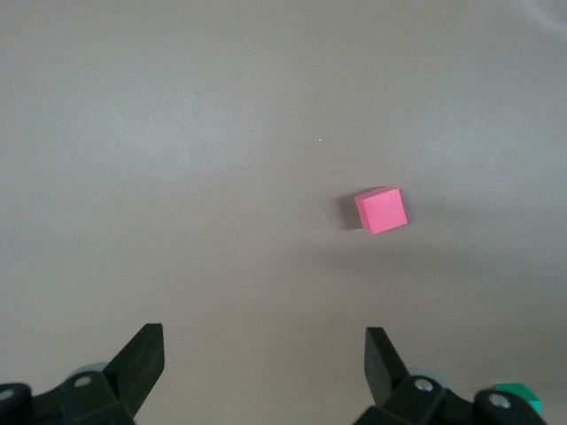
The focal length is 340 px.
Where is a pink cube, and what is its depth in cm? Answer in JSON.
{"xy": [381, 207], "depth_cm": 54.3}
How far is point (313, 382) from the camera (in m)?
0.650
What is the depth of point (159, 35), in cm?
55.6
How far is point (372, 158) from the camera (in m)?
0.590
